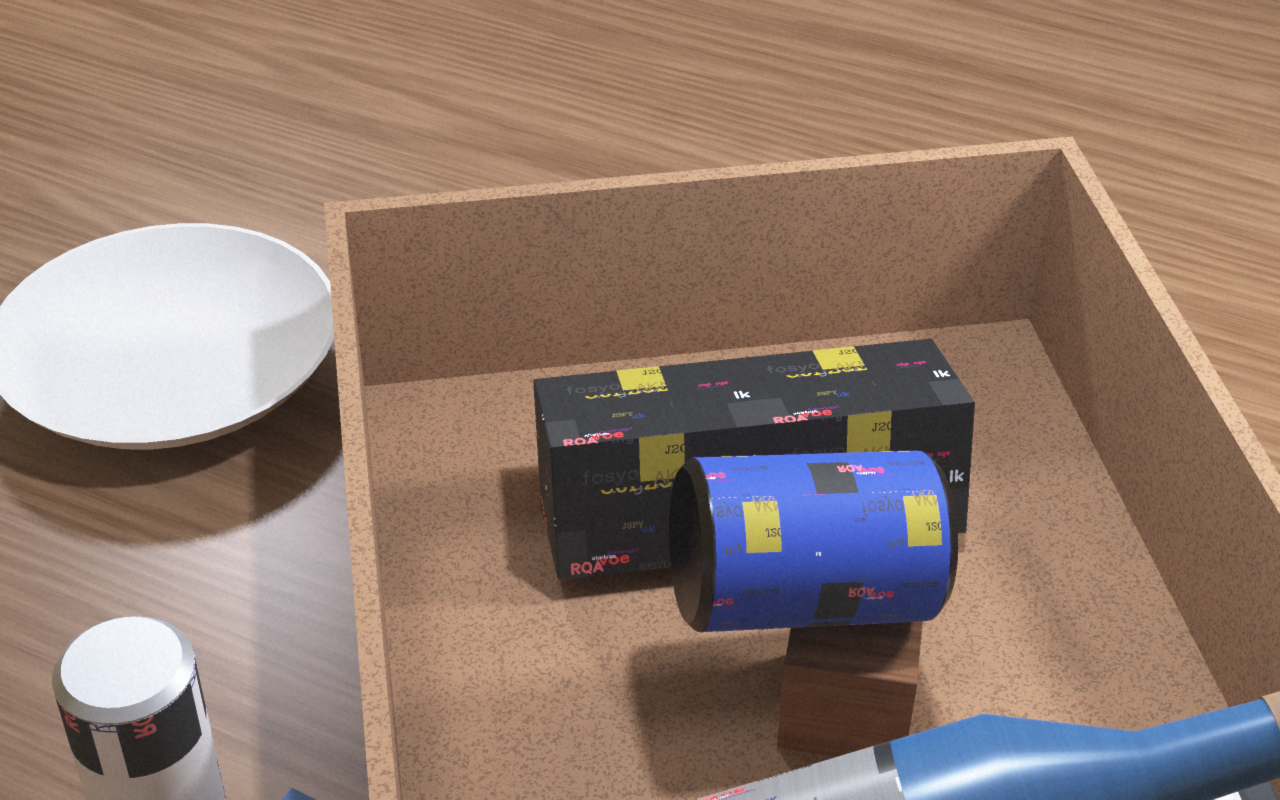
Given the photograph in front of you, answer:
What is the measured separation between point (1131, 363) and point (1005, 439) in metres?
0.091

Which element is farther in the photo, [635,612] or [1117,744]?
[635,612]

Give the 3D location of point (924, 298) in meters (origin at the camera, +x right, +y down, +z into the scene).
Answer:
(0.160, -0.057, 1.063)

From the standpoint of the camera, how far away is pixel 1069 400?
1.033 metres

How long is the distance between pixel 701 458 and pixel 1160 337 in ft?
0.832

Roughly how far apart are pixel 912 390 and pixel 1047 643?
13.7 centimetres

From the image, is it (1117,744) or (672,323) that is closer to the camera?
(1117,744)

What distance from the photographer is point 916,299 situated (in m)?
1.062

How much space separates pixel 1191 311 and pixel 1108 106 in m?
0.219

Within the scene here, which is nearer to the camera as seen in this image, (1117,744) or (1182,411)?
(1117,744)

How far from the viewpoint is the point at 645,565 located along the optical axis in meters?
0.913

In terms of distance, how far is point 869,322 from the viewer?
106.8cm

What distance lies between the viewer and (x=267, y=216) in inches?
45.63

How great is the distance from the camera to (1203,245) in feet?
3.761

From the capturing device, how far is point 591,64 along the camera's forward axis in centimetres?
129.6

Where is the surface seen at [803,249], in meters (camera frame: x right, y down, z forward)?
(0.089, -0.082, 1.025)

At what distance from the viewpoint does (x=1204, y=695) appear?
878mm
